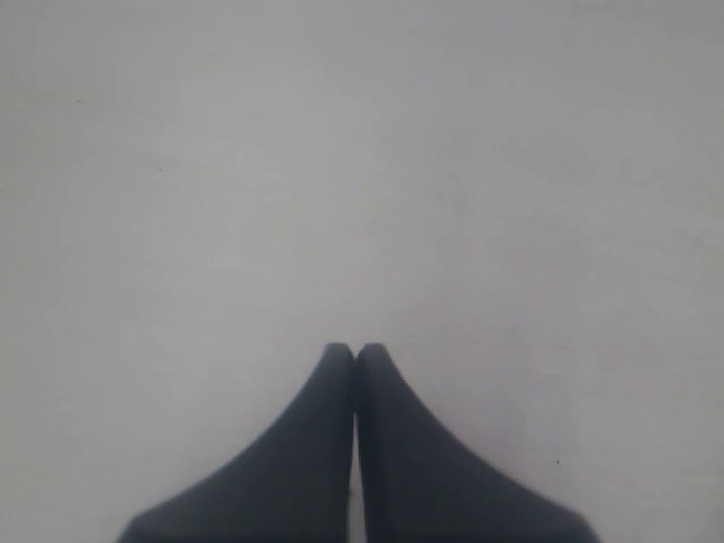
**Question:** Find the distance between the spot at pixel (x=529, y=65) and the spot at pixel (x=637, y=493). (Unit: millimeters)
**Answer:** 264 millimeters

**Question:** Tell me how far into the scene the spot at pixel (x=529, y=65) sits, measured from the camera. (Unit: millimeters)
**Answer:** 378 millimeters

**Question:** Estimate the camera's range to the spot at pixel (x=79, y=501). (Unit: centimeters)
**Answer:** 27.7 centimeters

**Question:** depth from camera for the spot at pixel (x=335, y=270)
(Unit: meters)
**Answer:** 0.321 meters

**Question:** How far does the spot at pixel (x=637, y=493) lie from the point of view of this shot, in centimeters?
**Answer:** 26.6 centimeters

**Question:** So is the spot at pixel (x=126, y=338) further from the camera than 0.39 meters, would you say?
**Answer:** No

